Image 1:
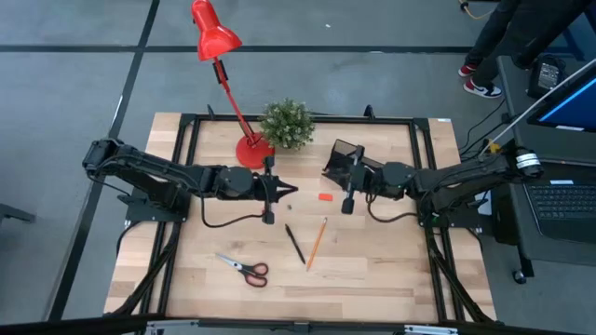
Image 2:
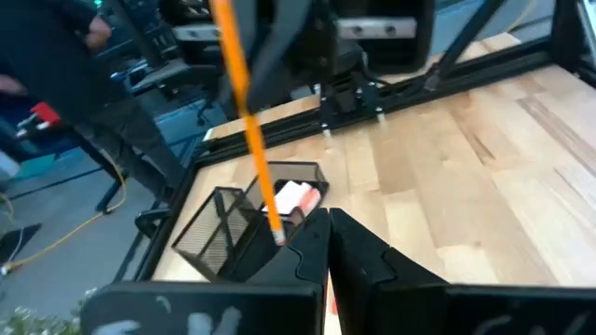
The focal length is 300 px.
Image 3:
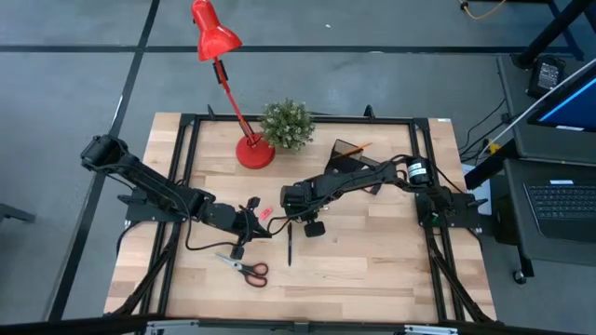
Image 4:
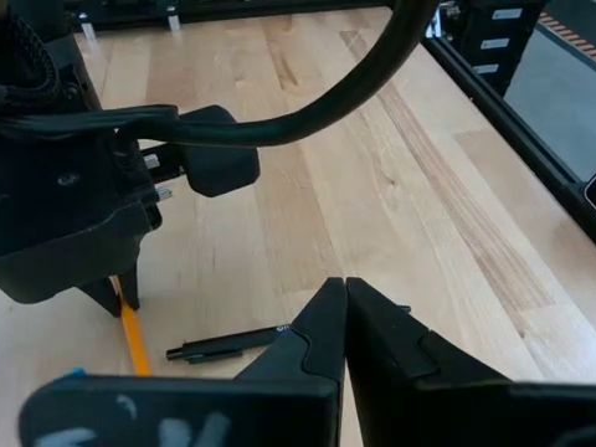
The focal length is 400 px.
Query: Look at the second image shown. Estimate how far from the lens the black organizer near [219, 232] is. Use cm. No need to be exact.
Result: 38
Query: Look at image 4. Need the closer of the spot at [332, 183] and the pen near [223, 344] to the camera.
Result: pen near [223, 344]
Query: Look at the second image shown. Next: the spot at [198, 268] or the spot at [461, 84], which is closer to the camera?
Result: spot at [198, 268]
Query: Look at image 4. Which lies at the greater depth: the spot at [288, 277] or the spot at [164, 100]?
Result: spot at [164, 100]
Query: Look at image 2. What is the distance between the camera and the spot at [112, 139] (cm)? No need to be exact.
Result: 174
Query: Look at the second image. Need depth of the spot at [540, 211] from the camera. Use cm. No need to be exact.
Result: 34
